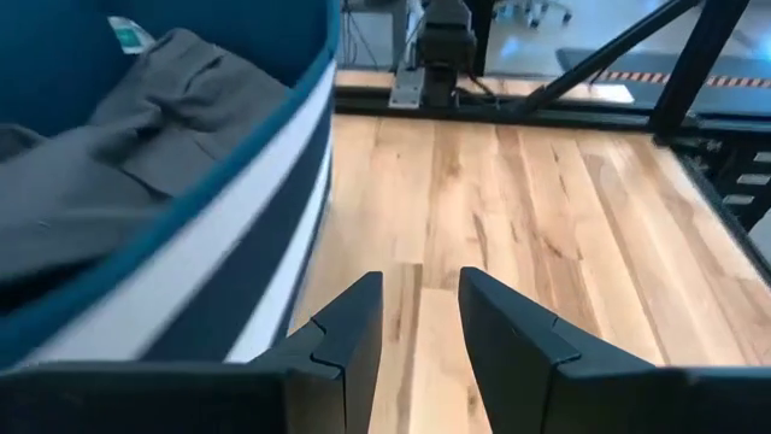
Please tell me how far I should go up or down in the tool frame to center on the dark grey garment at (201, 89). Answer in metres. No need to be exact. up 0.05m
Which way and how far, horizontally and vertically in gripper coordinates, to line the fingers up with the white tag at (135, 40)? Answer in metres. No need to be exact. left 0.27m / up 0.09m
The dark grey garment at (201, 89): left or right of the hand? left
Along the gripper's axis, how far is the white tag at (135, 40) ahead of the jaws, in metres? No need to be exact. ~0.34m
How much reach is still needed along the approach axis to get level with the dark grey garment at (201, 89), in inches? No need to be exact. ~10in
